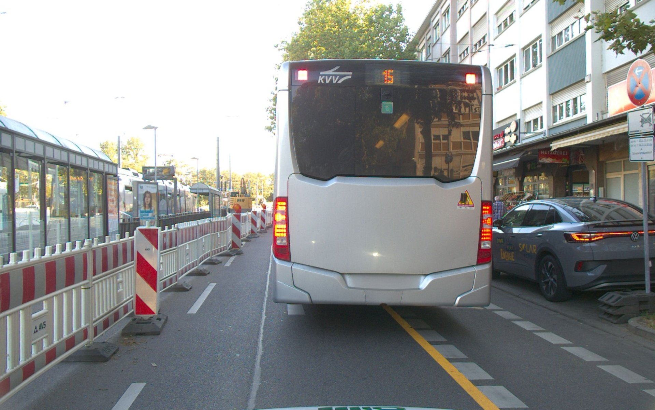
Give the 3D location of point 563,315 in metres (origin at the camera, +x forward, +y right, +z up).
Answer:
(7.94, 3.33, -1.57)

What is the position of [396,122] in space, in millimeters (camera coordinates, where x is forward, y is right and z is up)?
(6117, 706, 838)

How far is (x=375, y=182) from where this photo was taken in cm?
610

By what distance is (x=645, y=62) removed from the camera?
721 centimetres

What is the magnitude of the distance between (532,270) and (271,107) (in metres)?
35.4

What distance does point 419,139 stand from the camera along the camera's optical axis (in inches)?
240

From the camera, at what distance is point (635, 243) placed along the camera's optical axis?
8.12 meters

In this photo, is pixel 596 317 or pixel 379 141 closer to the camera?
pixel 379 141

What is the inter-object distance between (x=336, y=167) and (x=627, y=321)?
4.37m

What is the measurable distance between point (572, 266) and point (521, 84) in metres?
19.8

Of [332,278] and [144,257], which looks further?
[144,257]

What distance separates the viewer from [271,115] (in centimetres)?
4459

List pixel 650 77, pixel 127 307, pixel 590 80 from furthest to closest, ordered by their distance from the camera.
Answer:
pixel 590 80, pixel 650 77, pixel 127 307

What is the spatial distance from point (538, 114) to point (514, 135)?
3.53 m

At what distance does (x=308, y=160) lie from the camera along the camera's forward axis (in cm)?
609

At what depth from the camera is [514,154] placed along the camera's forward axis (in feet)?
71.8

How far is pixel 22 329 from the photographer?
13.2 ft

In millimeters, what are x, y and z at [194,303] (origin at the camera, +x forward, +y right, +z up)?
(8345, -2088, -1473)

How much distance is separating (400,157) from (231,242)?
11.6m

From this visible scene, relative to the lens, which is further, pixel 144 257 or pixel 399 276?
pixel 144 257

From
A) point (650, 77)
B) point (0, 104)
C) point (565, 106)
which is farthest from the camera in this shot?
point (0, 104)

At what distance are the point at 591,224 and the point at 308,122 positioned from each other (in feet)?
15.8

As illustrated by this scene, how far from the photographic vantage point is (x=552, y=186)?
22811 mm
